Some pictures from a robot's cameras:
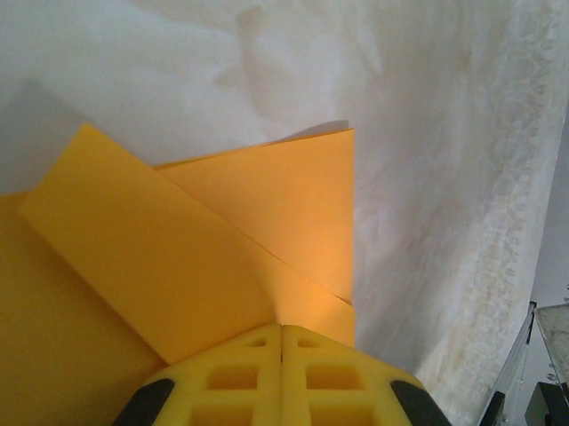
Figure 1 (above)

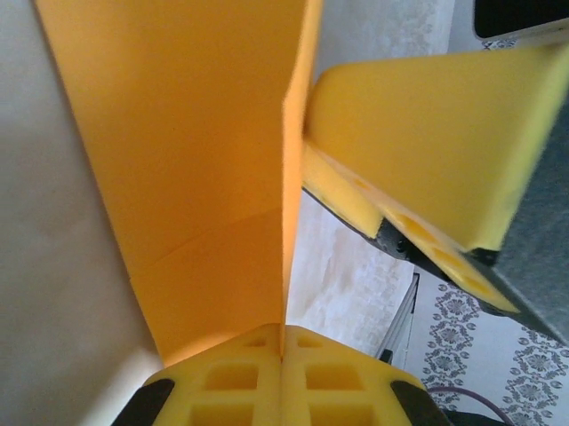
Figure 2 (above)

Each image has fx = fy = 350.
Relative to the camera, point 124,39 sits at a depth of 6.4 cm.
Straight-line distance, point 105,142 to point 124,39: 2.0 cm.
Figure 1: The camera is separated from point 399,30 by 11.5 cm.
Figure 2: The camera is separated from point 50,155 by 6.3 cm.
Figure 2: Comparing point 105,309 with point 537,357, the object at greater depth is point 537,357.
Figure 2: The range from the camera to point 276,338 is 8.3 cm.
